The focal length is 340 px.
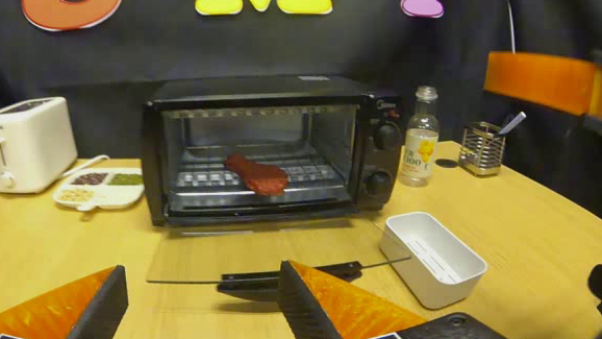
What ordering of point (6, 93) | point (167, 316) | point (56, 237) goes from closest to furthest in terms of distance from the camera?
point (167, 316) < point (56, 237) < point (6, 93)

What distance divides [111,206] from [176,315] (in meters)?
0.252

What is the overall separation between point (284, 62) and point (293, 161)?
334 millimetres

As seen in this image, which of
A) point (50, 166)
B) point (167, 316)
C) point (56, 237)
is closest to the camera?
point (167, 316)

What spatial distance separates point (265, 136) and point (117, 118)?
0.368 metres

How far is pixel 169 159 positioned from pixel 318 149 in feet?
0.916

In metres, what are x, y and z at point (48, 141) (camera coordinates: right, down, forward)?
(-0.453, -0.046, 0.476)

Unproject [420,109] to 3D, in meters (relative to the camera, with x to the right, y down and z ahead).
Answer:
(0.211, -0.108, 0.542)

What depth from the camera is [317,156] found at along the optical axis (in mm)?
582

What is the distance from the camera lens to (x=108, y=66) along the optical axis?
63.7cm

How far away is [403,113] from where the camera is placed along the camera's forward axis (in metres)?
0.424

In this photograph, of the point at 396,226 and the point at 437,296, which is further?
the point at 396,226

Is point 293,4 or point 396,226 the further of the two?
point 293,4

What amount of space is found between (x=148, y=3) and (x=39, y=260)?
65.8cm

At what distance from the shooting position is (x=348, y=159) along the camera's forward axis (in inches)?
18.34

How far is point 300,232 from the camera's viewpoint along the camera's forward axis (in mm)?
438

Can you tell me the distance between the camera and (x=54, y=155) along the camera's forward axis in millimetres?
497

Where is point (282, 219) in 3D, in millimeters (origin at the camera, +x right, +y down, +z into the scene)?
(-23, 79, 461)

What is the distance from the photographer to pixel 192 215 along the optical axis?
43.2cm

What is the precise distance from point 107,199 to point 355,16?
0.734m

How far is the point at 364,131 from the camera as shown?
42.5cm

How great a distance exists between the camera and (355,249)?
0.406m

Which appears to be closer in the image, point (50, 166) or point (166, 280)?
point (166, 280)
